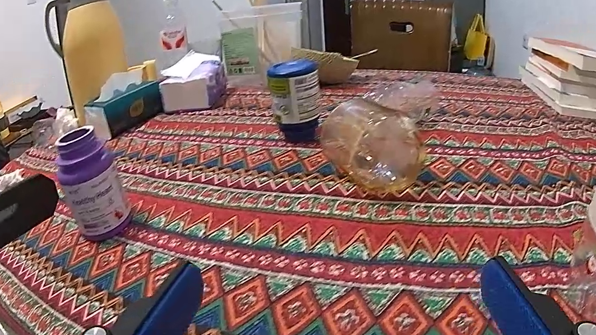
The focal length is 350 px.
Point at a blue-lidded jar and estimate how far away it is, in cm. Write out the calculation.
Location: (293, 83)
Edges: (272, 103), (319, 99)
Apparent span = sqrt((319 - 272)^2 + (103 - 99)^2) = 47 px
Actual span: about 5.8 cm
Distance = focal length * actual span / apparent span = 350 * 5.8 / 47 = 43.2 cm
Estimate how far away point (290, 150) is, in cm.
43.0
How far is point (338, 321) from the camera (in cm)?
20.2
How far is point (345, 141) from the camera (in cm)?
32.1
